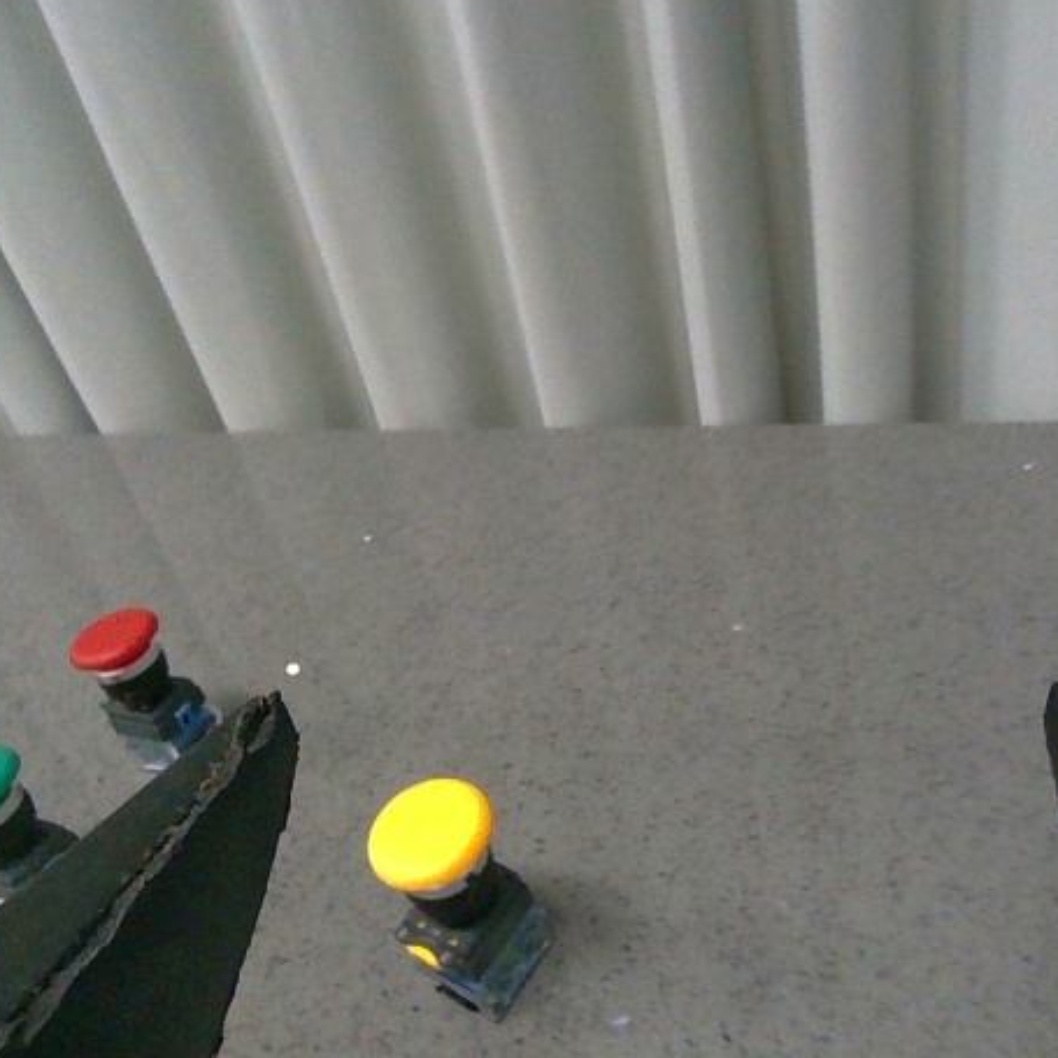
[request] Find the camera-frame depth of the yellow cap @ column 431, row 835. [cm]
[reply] roughly 27.2 centimetres
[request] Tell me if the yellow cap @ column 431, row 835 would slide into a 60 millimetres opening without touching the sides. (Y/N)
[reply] Y
